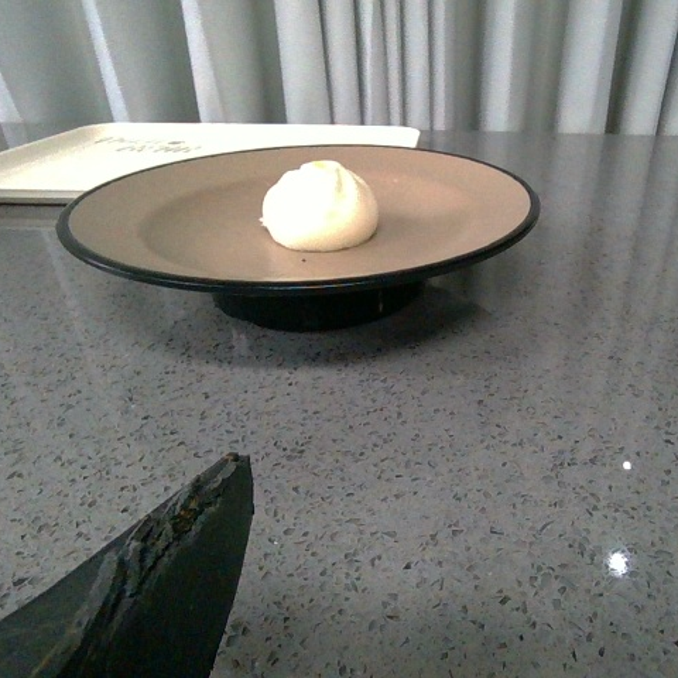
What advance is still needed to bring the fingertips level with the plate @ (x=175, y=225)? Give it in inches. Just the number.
8.3
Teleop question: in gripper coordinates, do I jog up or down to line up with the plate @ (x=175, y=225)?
down
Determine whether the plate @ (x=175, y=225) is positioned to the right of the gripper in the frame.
no
